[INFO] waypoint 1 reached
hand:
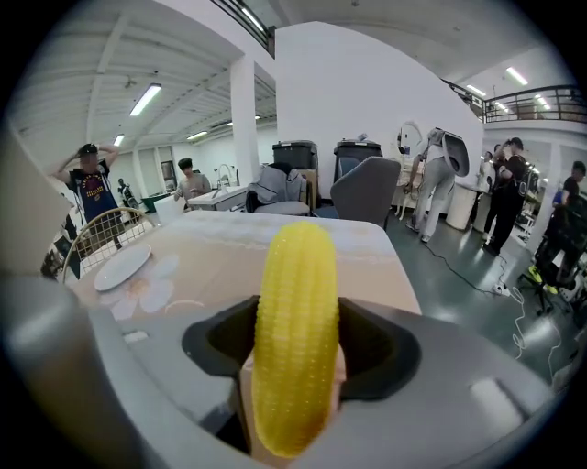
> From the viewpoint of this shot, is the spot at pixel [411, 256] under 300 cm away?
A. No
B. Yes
B
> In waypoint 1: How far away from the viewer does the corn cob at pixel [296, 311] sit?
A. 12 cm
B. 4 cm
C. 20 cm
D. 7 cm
D
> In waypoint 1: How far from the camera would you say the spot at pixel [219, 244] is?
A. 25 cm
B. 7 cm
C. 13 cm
A
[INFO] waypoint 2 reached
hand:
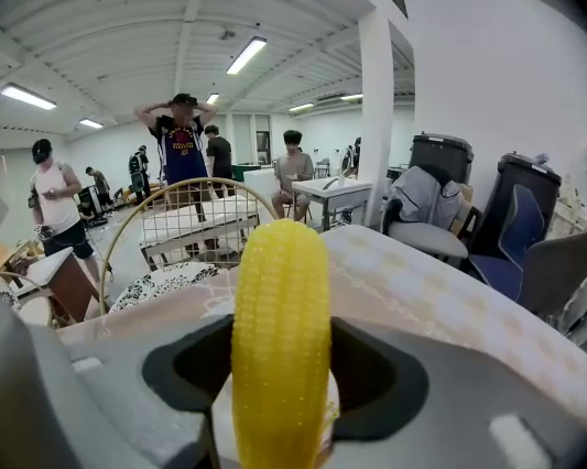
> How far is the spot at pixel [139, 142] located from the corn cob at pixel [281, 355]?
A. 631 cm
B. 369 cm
A
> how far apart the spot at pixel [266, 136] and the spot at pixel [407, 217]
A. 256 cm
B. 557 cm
B
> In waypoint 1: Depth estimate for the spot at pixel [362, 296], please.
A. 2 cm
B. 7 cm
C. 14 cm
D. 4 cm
C
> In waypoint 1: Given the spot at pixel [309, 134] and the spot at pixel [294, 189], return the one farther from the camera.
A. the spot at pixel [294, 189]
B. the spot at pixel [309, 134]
B
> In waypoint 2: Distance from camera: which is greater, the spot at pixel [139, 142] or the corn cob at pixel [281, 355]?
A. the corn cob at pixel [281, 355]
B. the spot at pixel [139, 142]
B
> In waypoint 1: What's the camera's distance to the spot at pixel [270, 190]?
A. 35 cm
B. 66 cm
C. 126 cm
C
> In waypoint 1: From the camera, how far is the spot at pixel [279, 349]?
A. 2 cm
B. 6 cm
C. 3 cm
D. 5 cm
B
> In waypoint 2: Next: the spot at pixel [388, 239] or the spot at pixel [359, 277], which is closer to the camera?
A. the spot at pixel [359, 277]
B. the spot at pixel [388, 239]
A
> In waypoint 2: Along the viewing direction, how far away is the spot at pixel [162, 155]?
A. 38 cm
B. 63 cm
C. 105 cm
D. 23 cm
C
